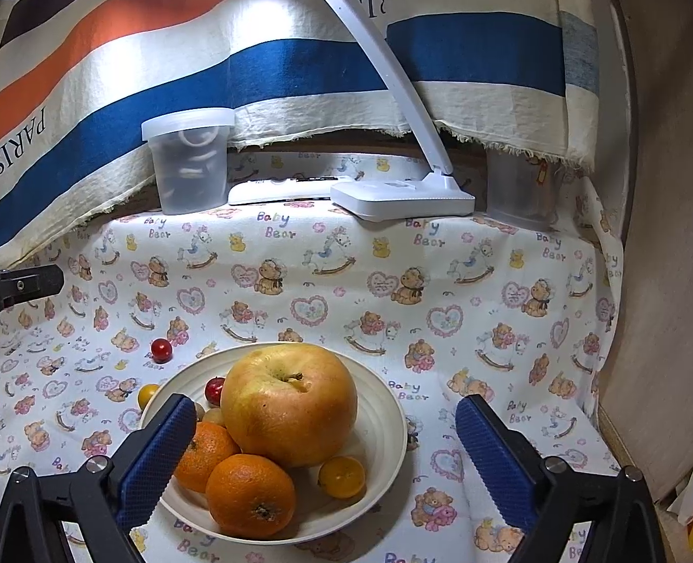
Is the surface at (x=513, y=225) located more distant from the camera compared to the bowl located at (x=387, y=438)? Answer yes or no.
yes

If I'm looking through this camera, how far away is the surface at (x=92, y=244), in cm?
roughly 29.6 centimetres

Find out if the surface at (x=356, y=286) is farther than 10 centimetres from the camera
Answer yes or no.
yes

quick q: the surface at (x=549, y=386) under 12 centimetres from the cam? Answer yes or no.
no

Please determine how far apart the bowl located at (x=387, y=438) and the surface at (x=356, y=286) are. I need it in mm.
roughly 141 millimetres

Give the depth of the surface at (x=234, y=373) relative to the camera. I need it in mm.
roughly 180 millimetres

